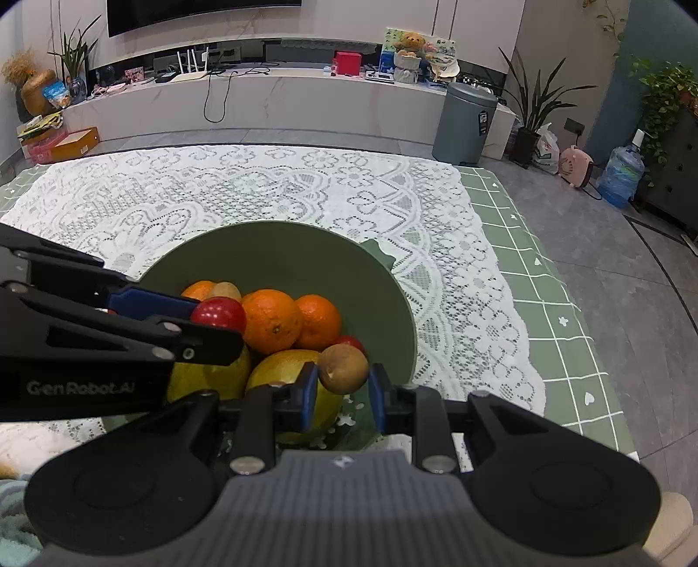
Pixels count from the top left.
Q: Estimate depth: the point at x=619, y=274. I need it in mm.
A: 1102mm
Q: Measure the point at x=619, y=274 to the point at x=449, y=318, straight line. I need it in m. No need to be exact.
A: 1.41m
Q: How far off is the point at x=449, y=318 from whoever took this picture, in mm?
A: 309mm
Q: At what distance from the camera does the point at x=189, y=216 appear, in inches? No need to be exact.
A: 15in
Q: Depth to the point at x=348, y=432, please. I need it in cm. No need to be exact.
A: 22cm
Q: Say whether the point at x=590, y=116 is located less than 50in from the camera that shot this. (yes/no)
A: no
